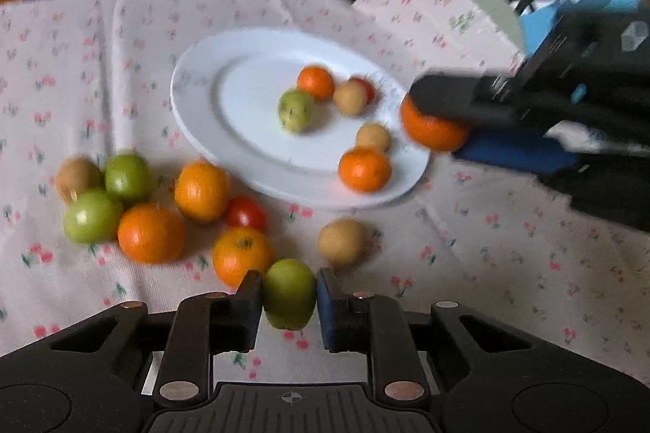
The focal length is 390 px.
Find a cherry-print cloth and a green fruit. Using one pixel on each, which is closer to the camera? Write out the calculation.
Cherry-print cloth: pixel (7, 91), depth ≈ 23.0 cm
Green fruit: pixel (287, 286), depth ≈ 13.7 cm
Comparison: 13.7 < 23.0
Closer to the camera: green fruit
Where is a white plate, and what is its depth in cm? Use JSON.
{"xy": [230, 80], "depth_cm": 29.1}
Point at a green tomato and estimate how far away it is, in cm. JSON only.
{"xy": [127, 177], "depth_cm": 18.7}
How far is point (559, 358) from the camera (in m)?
0.060
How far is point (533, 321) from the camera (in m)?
0.215
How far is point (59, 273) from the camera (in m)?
0.165
